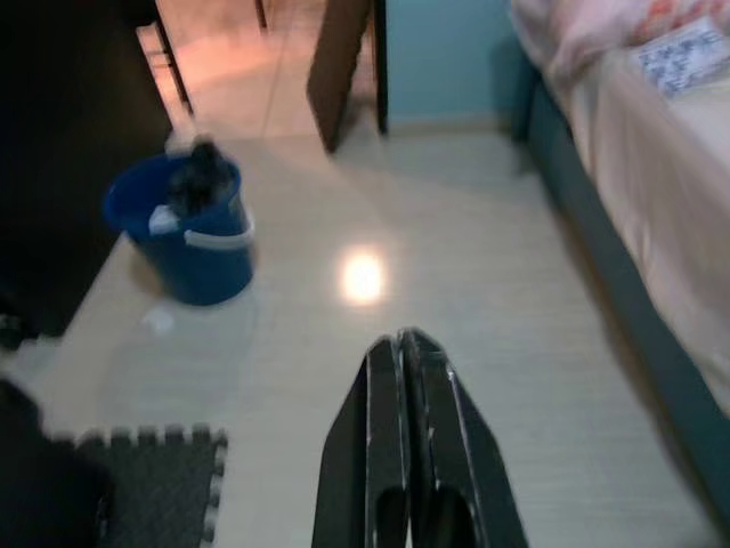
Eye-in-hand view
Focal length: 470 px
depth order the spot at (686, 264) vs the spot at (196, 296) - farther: spot at (196, 296)
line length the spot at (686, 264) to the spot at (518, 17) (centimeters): 74.0
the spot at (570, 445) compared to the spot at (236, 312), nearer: spot at (570, 445)
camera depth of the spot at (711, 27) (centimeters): 85.1
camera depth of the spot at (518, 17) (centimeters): 112.4
